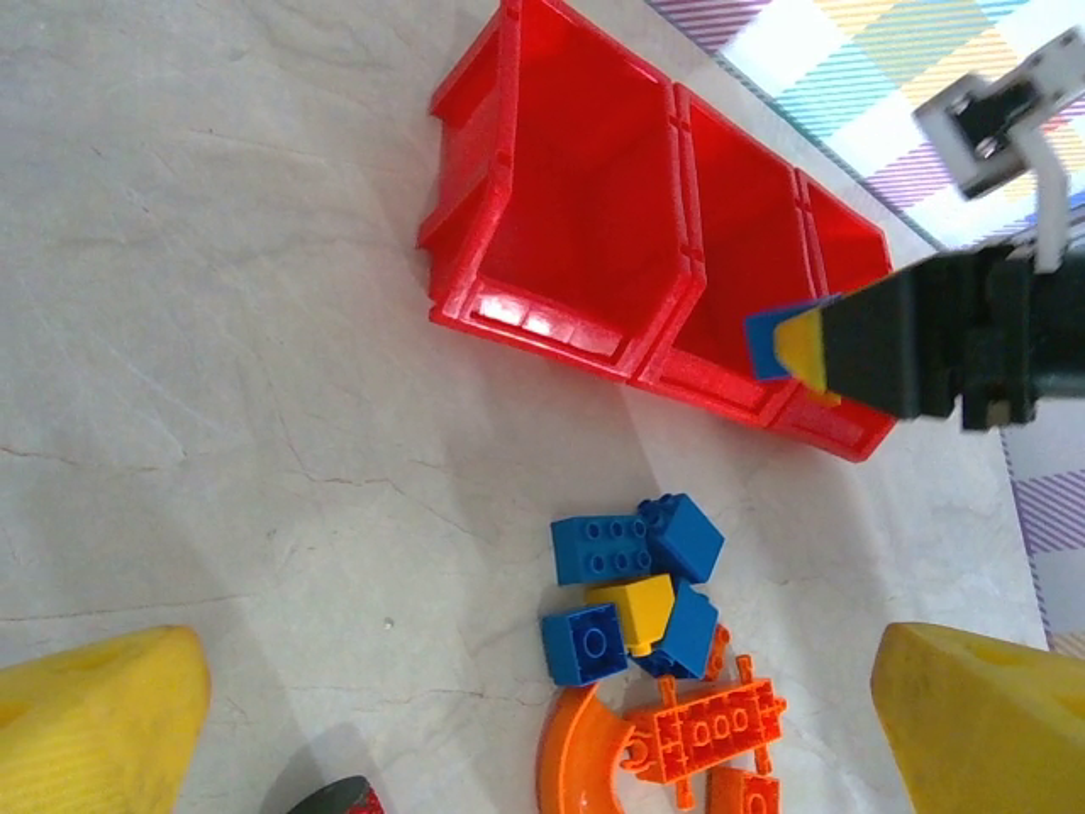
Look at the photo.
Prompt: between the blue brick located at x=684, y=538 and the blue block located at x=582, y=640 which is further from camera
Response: The blue brick

